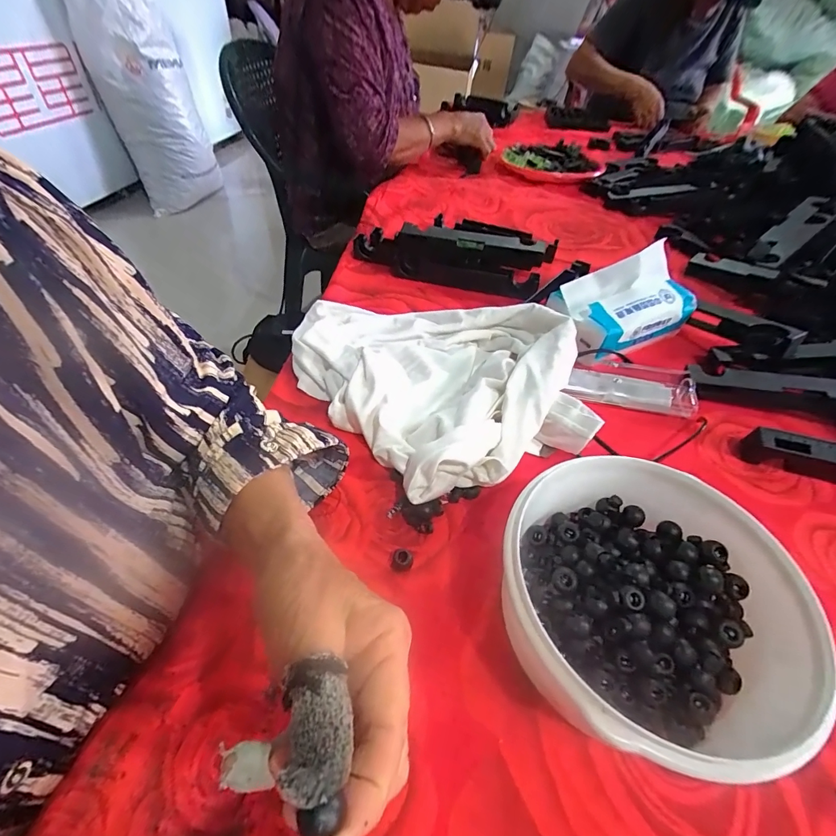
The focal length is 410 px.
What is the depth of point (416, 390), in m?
0.387
